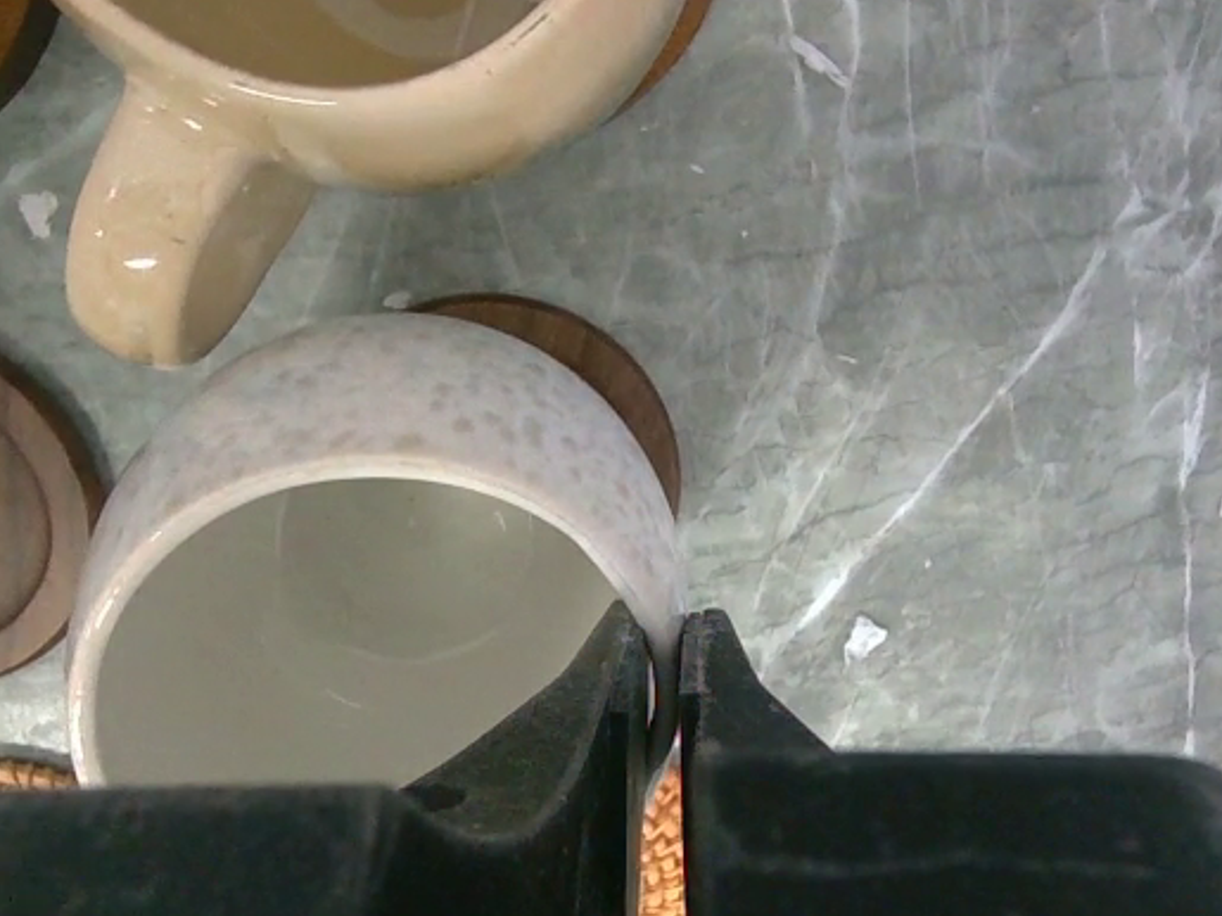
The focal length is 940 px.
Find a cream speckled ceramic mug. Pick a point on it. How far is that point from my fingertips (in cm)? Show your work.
Where the fingertips would meet: at (691, 614), depth: about 14.9 cm
Cream speckled ceramic mug: at (390, 520), depth: about 20.0 cm
Forward = object depth - fingertip depth = 20.0 - 14.9 = 5.1 cm
Right of the fingertips: about -6.6 cm
Down from the fingertips: about -1.4 cm
Straight-line distance = sqrt(forward^2 + right^2 + down^2) = sqrt(5.1^2 + (-6.6)^2 + (-1.4)^2) = 8.5 cm
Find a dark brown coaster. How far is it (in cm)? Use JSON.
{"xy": [15, 509], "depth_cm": 21.2}
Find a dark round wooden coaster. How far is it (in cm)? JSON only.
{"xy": [568, 338], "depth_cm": 21.6}
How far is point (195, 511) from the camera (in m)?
0.11
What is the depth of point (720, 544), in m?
0.24
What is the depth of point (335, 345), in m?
0.13
